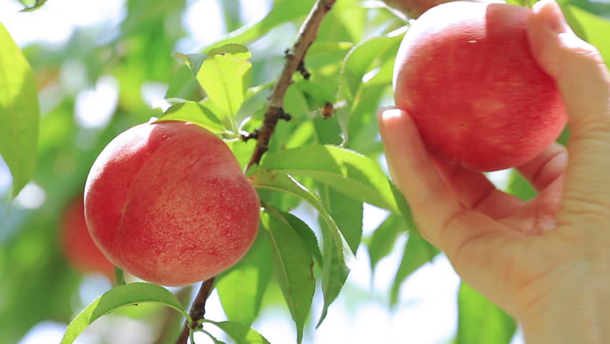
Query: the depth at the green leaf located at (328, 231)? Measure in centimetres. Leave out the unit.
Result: 48.6
